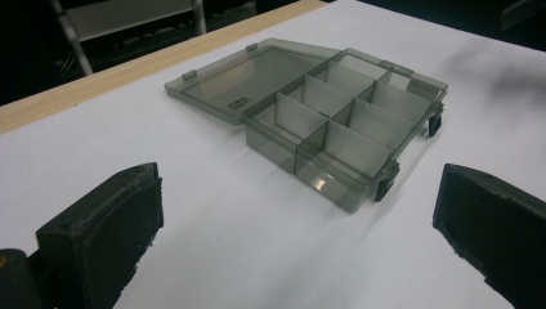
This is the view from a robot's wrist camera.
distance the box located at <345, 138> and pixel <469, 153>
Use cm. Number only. 14.9
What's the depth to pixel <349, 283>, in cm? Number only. 19.9
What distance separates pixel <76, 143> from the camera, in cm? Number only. 28.4
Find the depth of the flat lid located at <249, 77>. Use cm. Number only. 37.5
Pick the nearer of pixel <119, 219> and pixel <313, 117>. pixel <119, 219>
